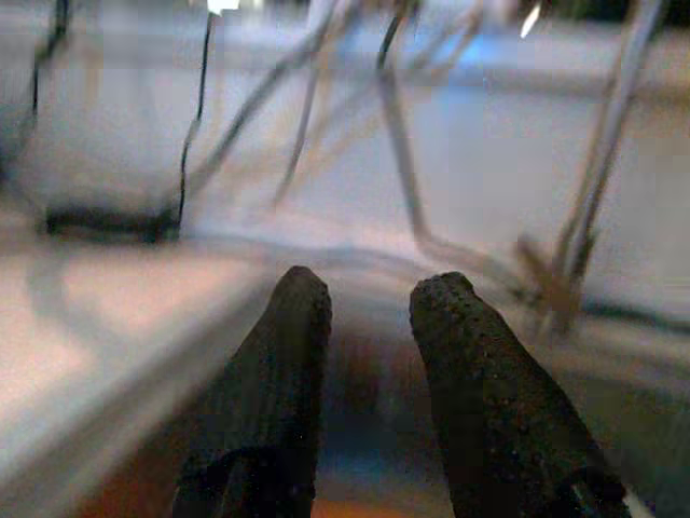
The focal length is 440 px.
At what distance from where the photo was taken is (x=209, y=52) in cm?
44.2

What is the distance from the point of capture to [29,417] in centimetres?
23.2

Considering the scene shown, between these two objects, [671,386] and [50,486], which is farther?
[671,386]

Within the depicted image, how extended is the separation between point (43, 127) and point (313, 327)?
0.628m

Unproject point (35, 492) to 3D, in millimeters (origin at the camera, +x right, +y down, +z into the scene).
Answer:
(-138, 106, 190)

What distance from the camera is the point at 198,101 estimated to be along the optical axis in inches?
18.48

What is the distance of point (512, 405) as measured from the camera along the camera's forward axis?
0.203 ft

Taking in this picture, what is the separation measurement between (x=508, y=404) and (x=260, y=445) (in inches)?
1.41

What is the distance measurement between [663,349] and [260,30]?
0.469m

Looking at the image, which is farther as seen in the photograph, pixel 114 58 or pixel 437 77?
pixel 114 58

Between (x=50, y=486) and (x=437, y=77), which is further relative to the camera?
(x=437, y=77)

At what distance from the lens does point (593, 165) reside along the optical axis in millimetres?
350

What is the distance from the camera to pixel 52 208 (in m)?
0.499

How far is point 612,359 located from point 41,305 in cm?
47.1

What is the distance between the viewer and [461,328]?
78 millimetres

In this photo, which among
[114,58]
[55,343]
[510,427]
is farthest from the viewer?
[114,58]

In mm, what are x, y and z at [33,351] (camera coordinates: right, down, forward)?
(-211, 66, 288)

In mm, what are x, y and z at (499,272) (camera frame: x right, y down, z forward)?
(158, 20, 440)

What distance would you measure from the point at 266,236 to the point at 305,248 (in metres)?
0.049

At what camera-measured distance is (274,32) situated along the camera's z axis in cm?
41.1

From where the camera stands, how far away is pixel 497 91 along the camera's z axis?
15.53 inches

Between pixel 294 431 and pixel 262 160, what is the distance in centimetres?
44.2

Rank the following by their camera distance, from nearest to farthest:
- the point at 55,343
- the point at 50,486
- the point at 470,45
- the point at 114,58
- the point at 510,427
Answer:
the point at 510,427 → the point at 50,486 → the point at 55,343 → the point at 470,45 → the point at 114,58
